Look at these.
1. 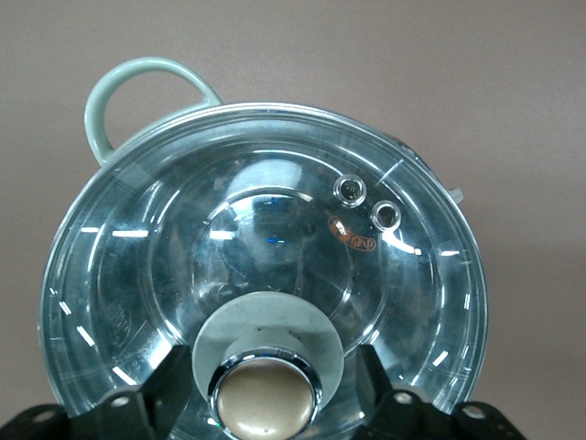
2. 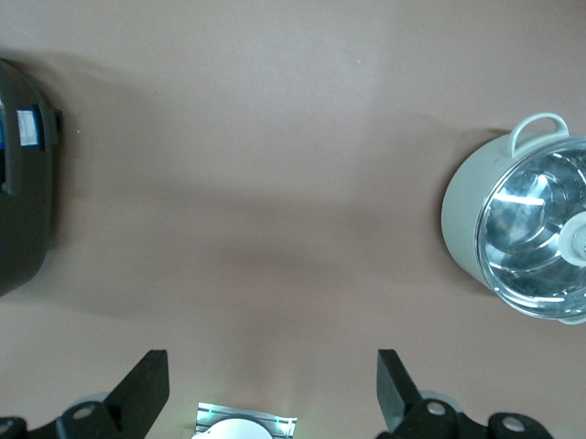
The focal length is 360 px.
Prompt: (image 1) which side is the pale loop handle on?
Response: Left

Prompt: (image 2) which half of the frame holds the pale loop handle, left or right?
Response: Right

